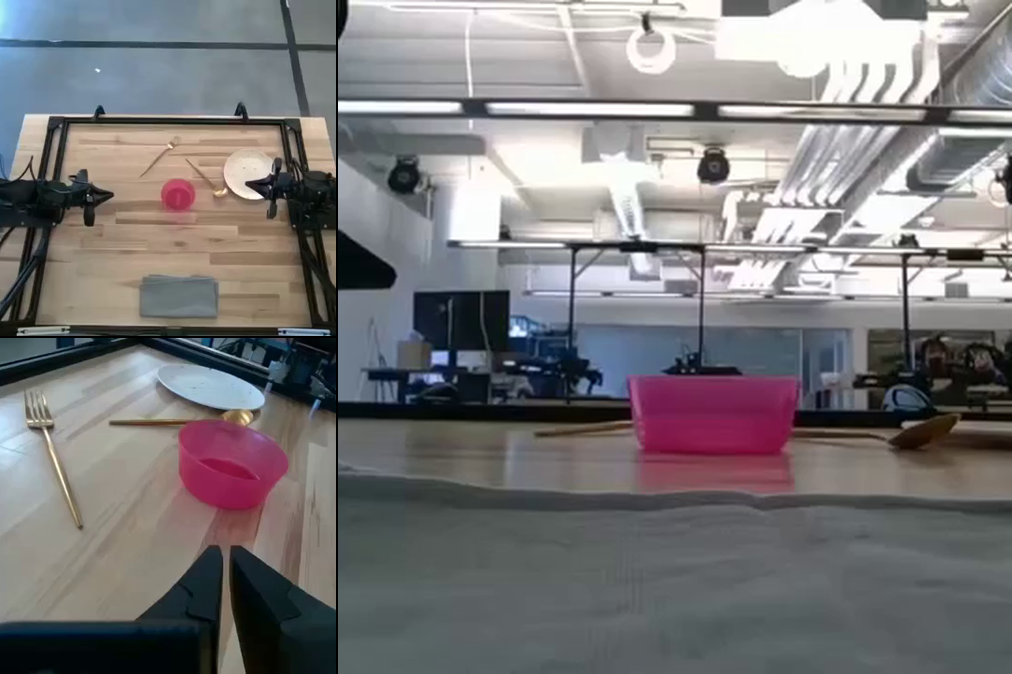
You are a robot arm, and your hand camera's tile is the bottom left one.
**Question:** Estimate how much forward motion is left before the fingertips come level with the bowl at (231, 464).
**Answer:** 277 millimetres.

